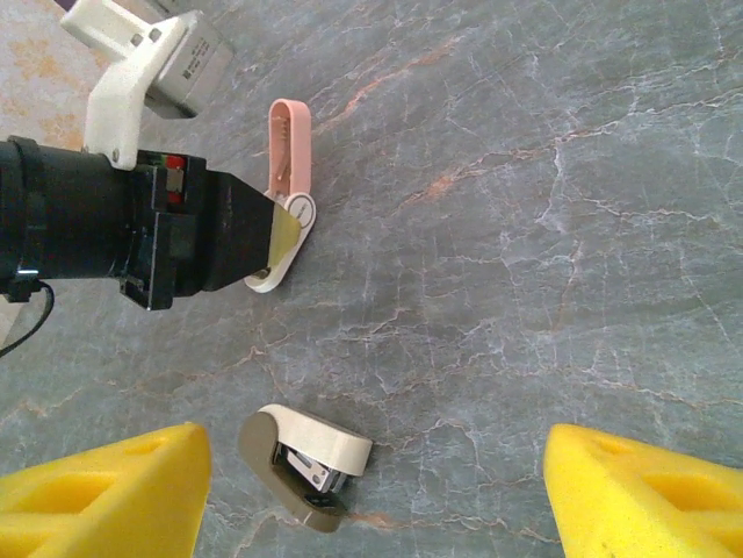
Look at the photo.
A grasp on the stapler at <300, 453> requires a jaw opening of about 38 mm.
